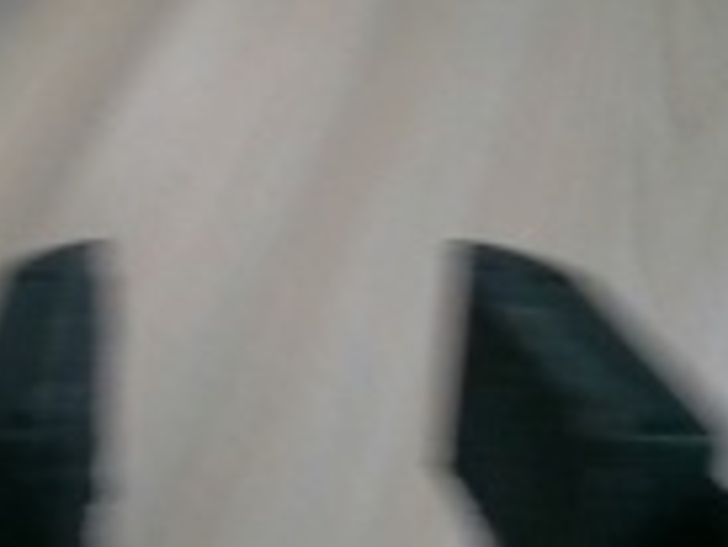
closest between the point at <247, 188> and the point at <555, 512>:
point at <555, 512>
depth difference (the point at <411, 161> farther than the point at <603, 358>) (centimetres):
14.1
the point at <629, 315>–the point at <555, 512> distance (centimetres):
14.1
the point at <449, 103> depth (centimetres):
23.8
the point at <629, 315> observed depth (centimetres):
21.8
